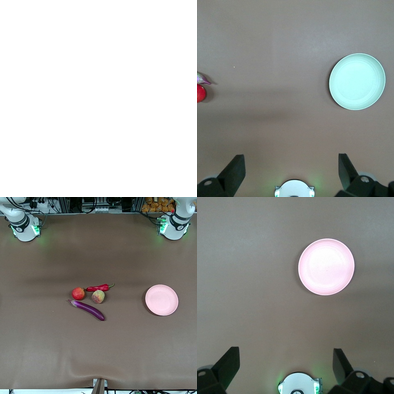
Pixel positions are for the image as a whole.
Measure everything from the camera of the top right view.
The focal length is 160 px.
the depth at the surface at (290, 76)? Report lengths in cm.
approximately 64.1 centimetres
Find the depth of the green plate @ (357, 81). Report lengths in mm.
approximately 633 millimetres
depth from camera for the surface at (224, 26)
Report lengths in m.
approximately 0.608 metres
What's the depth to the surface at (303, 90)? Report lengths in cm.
approximately 65.2 centimetres
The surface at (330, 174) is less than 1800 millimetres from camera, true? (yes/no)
yes
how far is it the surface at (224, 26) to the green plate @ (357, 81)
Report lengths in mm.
approximately 559 millimetres
